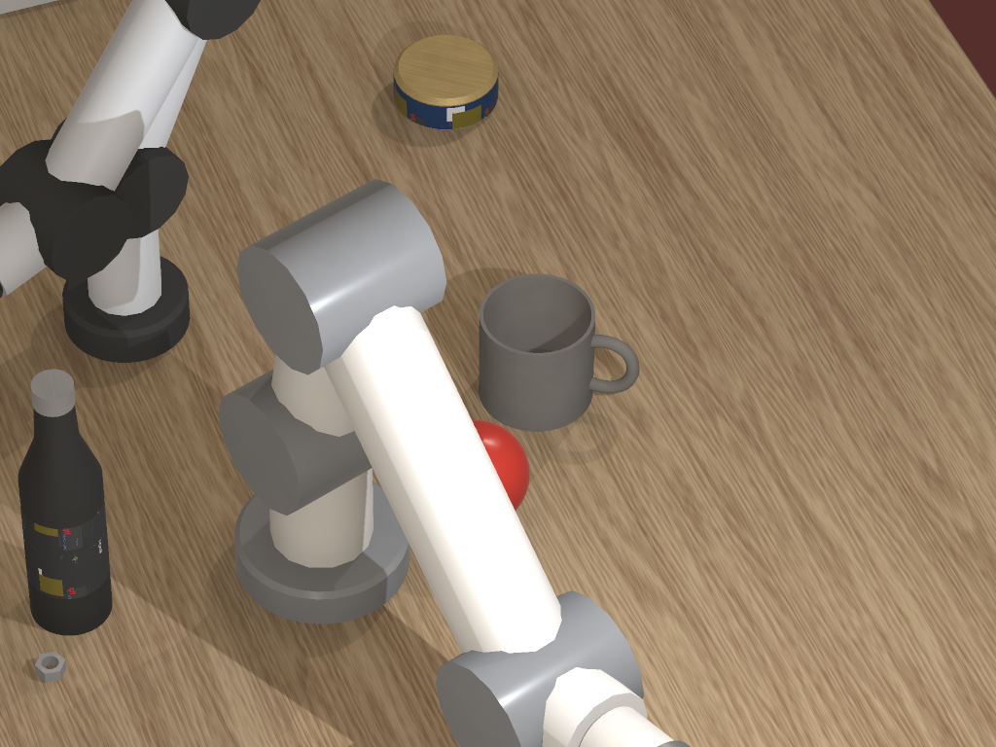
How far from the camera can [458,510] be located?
3.14 metres

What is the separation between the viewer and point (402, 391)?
3.13 m

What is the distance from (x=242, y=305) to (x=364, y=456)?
0.35m

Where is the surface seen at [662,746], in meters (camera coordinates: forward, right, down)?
(3.095, 0.111, 0.250)

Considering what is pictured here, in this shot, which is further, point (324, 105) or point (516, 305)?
point (324, 105)

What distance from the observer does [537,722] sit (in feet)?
10.29

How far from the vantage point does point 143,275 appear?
351.0 cm

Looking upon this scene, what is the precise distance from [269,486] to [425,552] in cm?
17.5

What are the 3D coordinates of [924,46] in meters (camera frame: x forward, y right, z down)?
(3.809, 0.352, -0.270)

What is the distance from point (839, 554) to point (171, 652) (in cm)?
49.9

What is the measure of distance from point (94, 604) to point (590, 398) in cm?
43.0

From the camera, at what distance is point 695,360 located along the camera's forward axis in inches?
139.90

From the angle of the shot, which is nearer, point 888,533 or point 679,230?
point 888,533

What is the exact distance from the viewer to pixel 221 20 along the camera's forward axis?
3378 mm

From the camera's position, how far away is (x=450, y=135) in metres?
3.73

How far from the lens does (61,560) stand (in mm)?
3294
